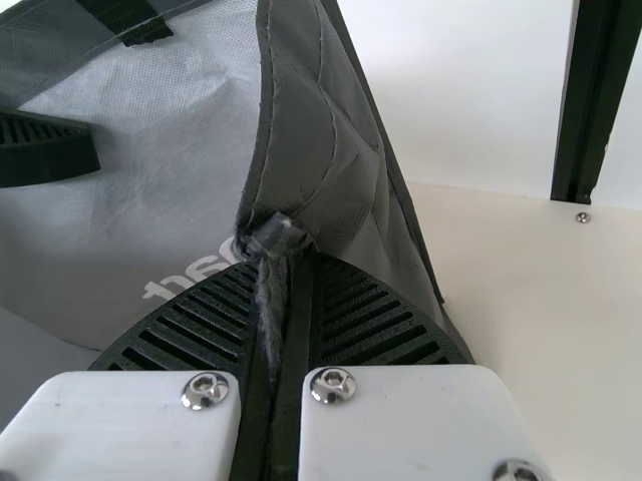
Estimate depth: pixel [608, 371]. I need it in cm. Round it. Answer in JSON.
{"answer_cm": 35}
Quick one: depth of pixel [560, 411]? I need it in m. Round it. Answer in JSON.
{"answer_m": 0.35}
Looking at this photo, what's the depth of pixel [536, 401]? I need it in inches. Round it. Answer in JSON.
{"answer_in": 14}
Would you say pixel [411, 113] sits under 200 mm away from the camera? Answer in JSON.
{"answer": false}
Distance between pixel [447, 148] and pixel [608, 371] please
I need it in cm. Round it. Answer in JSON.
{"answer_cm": 28}
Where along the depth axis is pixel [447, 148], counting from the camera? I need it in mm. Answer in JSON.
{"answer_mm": 465}
